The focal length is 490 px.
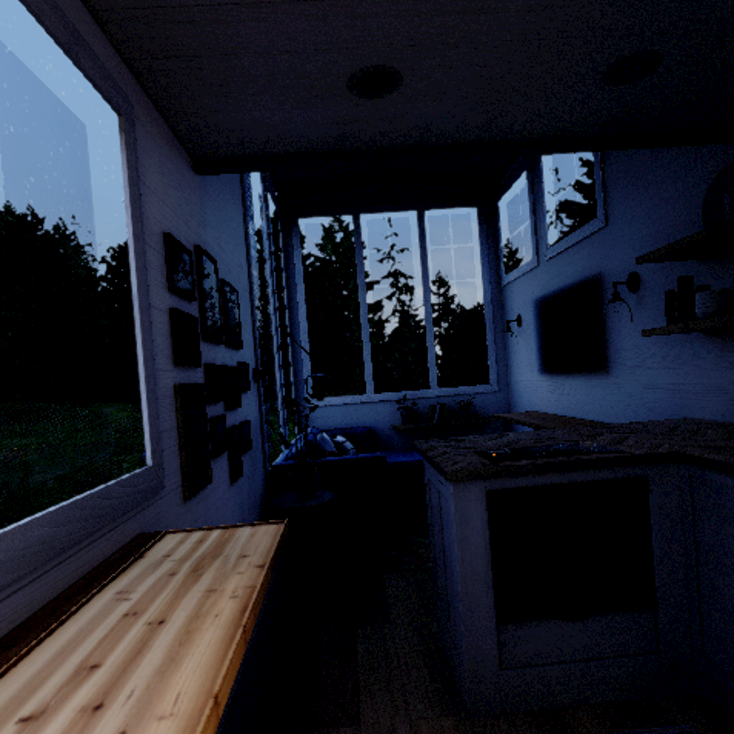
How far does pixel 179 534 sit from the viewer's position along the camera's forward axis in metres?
1.46

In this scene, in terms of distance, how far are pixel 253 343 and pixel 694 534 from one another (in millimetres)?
2894

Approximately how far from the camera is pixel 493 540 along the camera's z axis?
2.64m

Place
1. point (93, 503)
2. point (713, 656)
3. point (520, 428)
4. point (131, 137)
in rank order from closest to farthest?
point (93, 503) → point (131, 137) → point (713, 656) → point (520, 428)

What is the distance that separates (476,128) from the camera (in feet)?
7.72

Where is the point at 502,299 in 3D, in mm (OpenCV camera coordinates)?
(1761, -869, 6452)

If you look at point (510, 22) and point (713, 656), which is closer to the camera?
point (510, 22)

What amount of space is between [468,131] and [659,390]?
2.21m

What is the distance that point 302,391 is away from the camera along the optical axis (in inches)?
248

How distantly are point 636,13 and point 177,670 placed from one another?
2.21 metres

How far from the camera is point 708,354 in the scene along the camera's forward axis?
2.89m

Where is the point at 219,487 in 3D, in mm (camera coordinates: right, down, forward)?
(-728, 595, 2403)

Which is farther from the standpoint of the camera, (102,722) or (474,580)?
(474,580)

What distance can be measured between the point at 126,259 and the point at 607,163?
54.3m

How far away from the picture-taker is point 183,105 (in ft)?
6.47

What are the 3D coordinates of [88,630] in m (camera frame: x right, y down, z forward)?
(-0.52, 0.49, 0.90)

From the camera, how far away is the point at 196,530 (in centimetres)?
148

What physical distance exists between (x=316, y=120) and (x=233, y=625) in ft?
6.57

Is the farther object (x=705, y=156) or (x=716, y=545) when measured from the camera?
(x=705, y=156)

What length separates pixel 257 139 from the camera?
7.49ft

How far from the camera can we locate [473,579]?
80.3 inches

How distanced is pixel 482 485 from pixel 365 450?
415 cm

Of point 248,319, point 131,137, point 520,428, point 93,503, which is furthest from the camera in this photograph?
point 520,428
